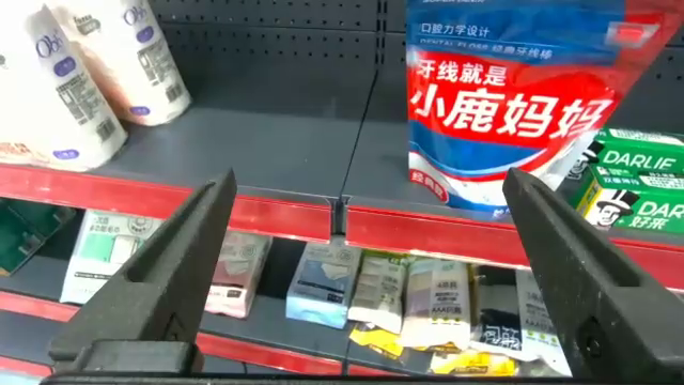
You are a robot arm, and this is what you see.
What distance separates the pouch at (513, 102) from the camera? Reply in plain English.
=> It's about 0.245 m away.
Is the separation between the spot at pixel (312, 332) and the camera under 0.3 m? Reply YES or NO.
=> NO
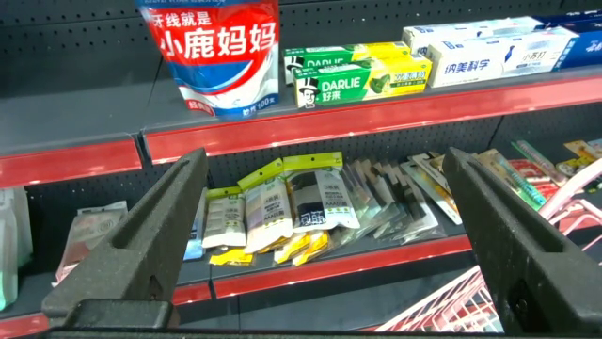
What distance separates the red pouch at (211, 52) from the camera? Reply in plain English.
=> It's about 0.345 m away.
Is the separation between the spot at pixel (29, 181) and the camera under 0.23 m? Reply YES or NO.
=> NO
